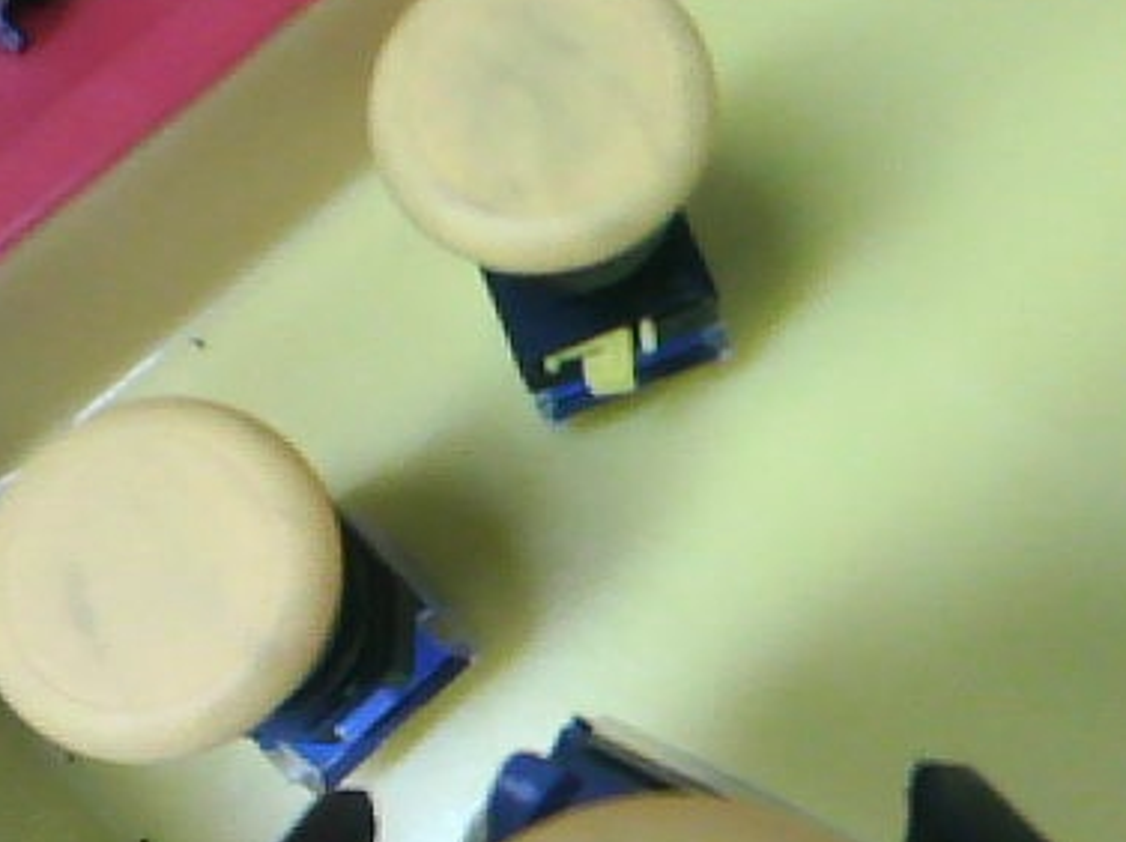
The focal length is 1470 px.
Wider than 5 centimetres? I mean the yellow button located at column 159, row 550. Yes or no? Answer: No
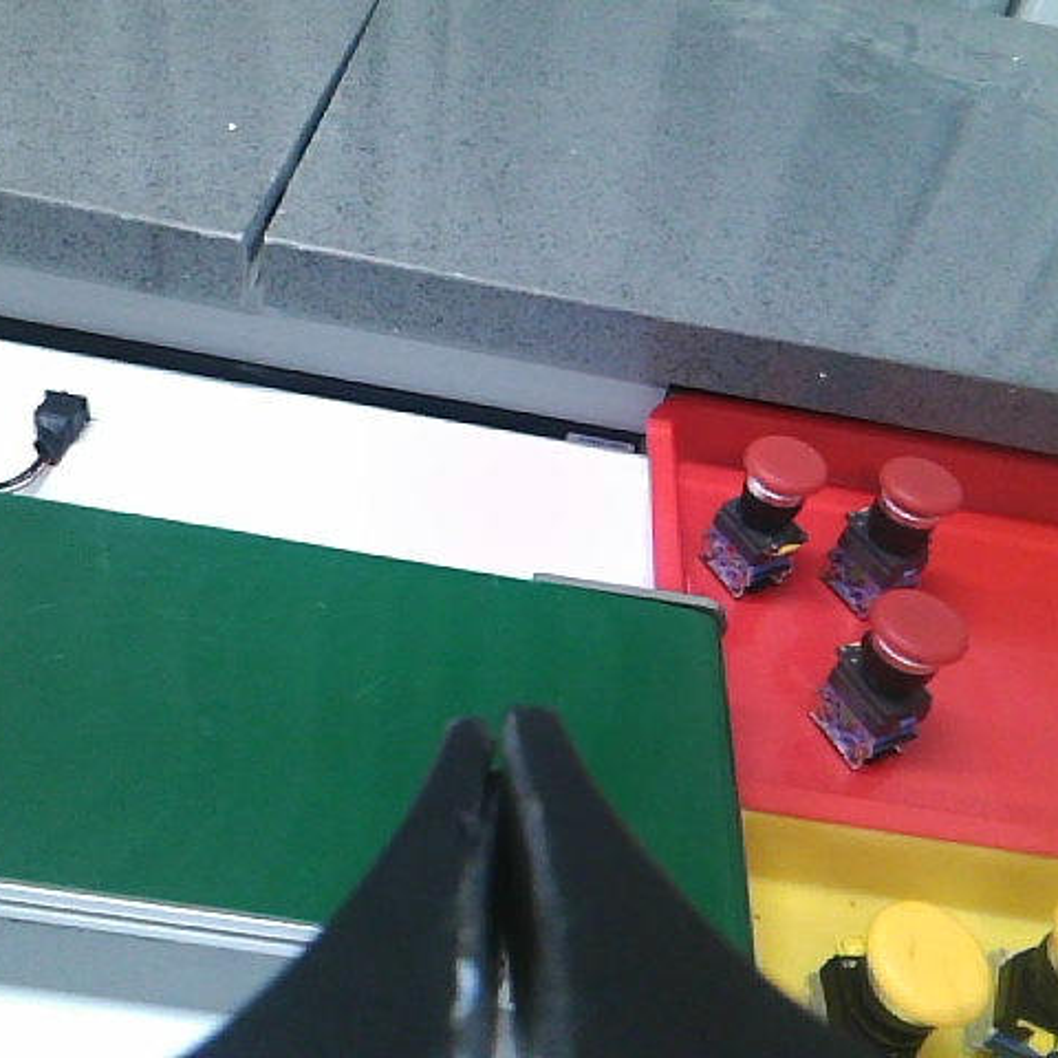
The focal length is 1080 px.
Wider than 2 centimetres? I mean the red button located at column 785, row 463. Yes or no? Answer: Yes
